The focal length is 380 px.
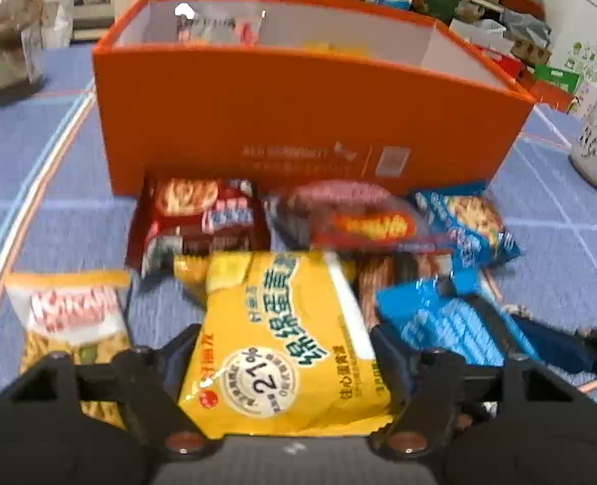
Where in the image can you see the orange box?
[306, 125]

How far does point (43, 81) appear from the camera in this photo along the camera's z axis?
13.00 inches

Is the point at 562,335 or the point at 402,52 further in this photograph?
the point at 402,52

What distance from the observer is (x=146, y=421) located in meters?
0.065

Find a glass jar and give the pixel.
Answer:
[8,49]

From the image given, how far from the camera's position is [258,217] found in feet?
0.678

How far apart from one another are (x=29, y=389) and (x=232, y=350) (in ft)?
0.220

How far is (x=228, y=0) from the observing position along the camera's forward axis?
28.6 cm

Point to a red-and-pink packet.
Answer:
(352,217)

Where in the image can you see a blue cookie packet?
(469, 222)

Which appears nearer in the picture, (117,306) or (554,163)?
(117,306)

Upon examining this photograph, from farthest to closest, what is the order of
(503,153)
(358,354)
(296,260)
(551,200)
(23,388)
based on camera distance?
(551,200)
(503,153)
(296,260)
(358,354)
(23,388)

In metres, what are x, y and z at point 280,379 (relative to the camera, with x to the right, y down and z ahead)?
(-0.006, 0.044, 0.116)

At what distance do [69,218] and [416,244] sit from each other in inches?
8.30

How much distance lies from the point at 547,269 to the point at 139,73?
1.028ft

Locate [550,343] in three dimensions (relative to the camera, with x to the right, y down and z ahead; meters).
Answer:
(0.116, 0.047, 0.142)

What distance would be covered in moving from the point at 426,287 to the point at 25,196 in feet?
0.870

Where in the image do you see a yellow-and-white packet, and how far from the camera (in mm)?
(72, 314), 144 mm

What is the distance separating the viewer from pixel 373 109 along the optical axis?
20.9cm

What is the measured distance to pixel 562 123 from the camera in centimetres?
50.2

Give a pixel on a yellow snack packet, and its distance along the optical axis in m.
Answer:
(286, 339), 0.126 m

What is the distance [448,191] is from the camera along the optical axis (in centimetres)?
26.5

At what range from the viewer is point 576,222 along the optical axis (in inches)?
12.21
